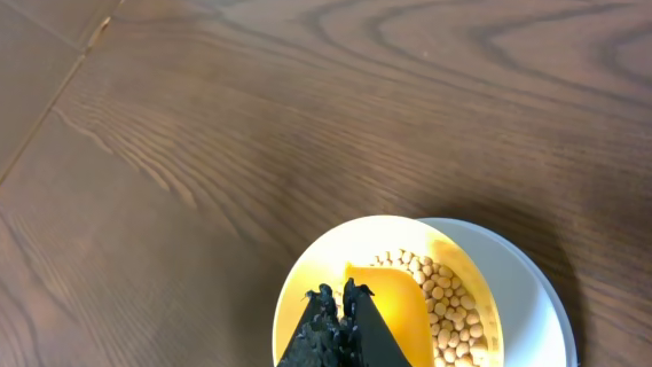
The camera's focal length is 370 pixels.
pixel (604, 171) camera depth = 0.23 metres
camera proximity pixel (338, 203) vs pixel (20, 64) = pixel (338, 203)
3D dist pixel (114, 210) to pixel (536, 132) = 0.47 metres
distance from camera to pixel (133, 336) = 0.37 metres
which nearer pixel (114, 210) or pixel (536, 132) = pixel (536, 132)
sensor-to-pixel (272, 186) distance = 0.36 metres
